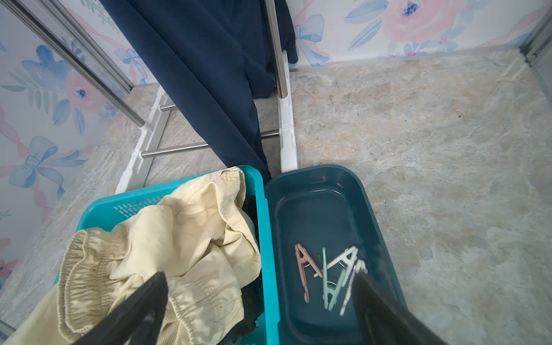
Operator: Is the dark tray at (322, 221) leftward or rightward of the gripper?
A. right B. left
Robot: A
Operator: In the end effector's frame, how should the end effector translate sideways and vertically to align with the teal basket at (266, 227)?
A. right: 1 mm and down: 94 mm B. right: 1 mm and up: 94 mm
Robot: A
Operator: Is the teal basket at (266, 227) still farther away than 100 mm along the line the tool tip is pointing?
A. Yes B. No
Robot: A
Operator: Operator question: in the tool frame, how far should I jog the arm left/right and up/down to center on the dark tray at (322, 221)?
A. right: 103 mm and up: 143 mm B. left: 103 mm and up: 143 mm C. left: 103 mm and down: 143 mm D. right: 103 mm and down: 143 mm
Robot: D
